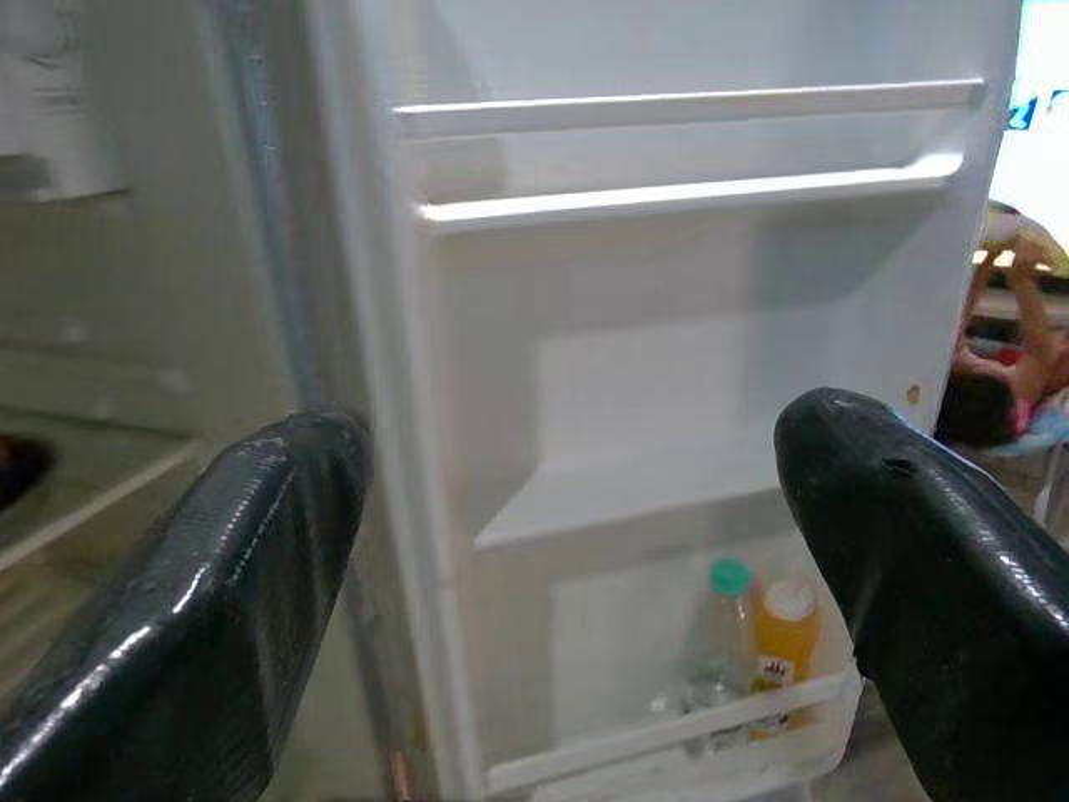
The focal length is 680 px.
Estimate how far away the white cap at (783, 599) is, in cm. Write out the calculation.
Actual span ≈ 4.3 cm
Opposite edges: (764, 599), (815, 599)
Span in pixels = 815 - 764 = 51 px
Depth = focal length × actual span / span in pixels = 680 × 4.3 / 51 = 57.3 cm
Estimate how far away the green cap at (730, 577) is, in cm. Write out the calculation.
Actual span ≈ 3.3 cm
Opposite edges: (710, 577), (752, 577)
Span in pixels = 752 - 710 = 42 px
Depth = focal length × actual span / span in pixels = 680 × 3.3 / 42 = 53.4 cm
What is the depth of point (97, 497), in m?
0.400
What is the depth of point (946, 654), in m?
0.066
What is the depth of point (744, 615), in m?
0.569
